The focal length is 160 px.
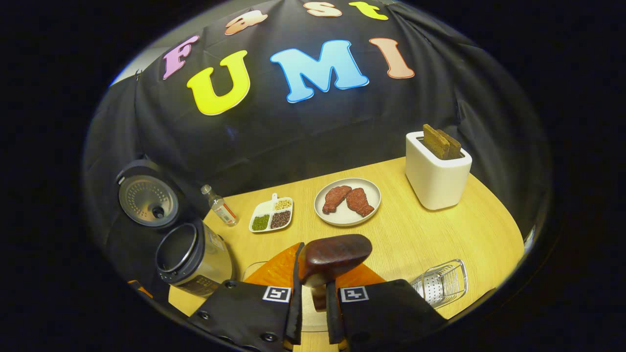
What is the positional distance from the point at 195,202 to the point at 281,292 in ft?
3.362

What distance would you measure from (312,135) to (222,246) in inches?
24.07

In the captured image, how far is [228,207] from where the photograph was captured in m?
0.522

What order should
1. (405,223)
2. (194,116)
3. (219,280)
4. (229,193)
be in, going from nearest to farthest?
(219,280) < (405,223) < (194,116) < (229,193)

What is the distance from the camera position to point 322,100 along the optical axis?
1.982 feet

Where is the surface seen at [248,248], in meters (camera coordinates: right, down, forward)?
(-0.217, 0.256, 0.432)

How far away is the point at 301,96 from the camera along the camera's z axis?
0.584 metres

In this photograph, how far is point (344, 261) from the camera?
6.1cm

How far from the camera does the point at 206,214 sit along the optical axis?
32.63 inches

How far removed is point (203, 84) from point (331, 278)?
867 millimetres

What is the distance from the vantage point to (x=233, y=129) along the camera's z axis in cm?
61.1

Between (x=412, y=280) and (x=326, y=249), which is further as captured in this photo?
(x=412, y=280)

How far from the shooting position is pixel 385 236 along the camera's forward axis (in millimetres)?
340

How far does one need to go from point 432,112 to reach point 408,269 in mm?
933

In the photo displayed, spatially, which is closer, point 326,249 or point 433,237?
point 326,249

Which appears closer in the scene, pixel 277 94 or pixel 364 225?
pixel 364 225

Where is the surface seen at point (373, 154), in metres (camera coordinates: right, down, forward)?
(0.313, -0.146, 0.781)

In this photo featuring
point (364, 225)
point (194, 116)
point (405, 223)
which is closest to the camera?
point (405, 223)

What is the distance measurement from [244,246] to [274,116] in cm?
59.4

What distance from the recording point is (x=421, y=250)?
0.259 metres

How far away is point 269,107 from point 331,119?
284mm

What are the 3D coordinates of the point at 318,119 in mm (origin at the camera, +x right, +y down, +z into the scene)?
(15, -299, 651)

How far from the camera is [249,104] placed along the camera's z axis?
566 mm
